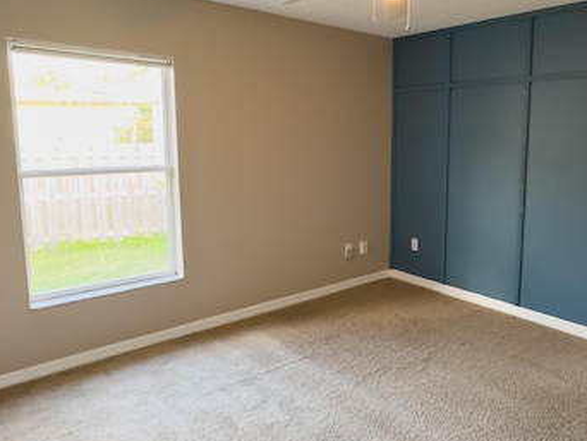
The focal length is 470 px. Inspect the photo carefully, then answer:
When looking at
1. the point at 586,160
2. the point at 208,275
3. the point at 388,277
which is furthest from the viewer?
the point at 388,277

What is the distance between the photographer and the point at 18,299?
122 inches

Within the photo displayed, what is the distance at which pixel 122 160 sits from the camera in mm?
3433

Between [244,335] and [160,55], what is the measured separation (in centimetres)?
208

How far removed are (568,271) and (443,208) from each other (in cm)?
126

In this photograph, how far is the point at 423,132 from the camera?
436cm

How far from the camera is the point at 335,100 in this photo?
421cm

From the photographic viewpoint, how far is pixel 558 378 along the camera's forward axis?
276 cm

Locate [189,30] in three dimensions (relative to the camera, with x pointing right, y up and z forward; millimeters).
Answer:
(-705, 1358, 3413)

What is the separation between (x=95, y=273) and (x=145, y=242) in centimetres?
37

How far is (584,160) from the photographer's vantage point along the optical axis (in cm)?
315

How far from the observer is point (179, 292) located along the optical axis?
3.68m

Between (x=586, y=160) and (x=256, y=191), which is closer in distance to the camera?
(x=586, y=160)

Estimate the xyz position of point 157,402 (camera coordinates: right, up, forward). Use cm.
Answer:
(-72, -100, 285)

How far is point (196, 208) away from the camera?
144 inches

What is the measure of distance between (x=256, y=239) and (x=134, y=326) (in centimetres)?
108

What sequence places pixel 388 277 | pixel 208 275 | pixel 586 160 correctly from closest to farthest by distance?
pixel 586 160, pixel 208 275, pixel 388 277

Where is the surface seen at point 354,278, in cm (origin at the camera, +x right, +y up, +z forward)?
(64, -57, 468)

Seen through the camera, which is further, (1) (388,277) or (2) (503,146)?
(1) (388,277)

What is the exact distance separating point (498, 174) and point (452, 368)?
1.71m

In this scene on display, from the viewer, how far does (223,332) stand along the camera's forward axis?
376 cm

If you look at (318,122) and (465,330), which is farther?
(318,122)

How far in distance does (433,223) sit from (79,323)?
2958 mm
